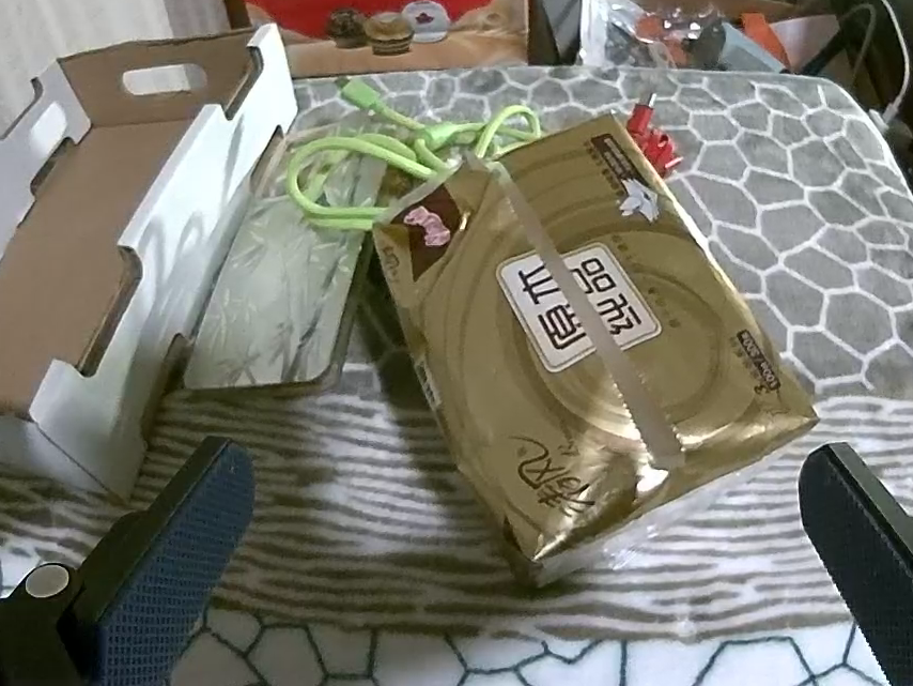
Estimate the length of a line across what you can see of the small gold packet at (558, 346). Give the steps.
True span ≈ 9.6 cm
Endpoints: (440, 420), (709, 253)
Span in the image = √((709 - 440)² + (420 - 253)²) = 317 px
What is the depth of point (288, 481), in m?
0.217
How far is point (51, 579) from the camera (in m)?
0.060
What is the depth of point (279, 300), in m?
0.250
